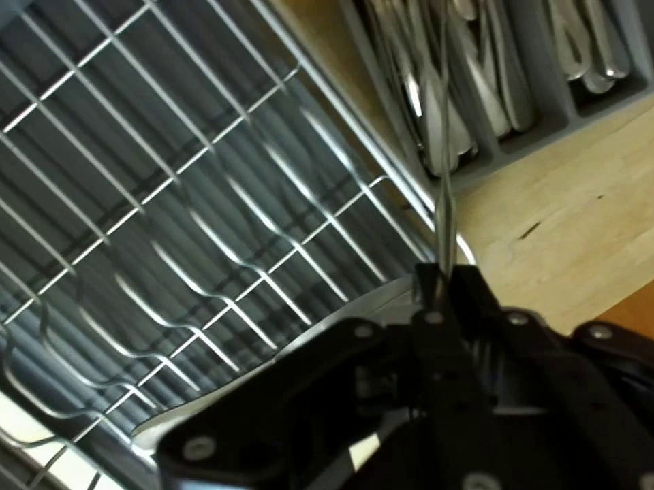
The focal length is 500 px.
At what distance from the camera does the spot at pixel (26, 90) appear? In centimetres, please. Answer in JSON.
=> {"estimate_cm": 32.0}
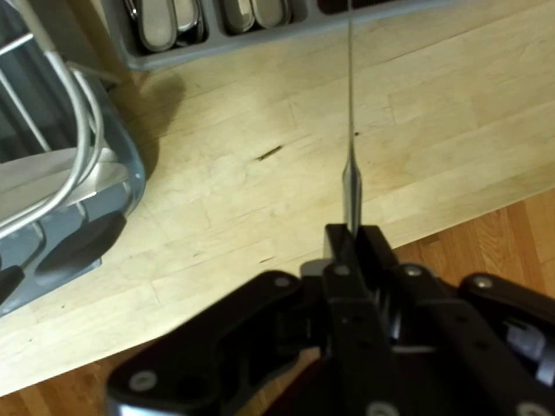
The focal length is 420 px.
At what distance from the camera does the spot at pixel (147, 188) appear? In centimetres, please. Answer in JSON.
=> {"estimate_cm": 30.5}
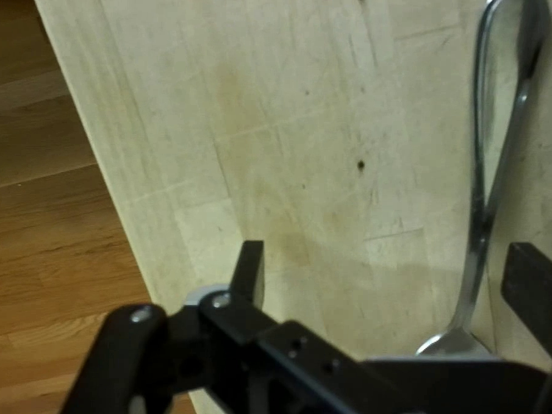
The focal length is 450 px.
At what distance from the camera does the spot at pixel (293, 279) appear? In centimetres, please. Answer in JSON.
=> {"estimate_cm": 18.3}
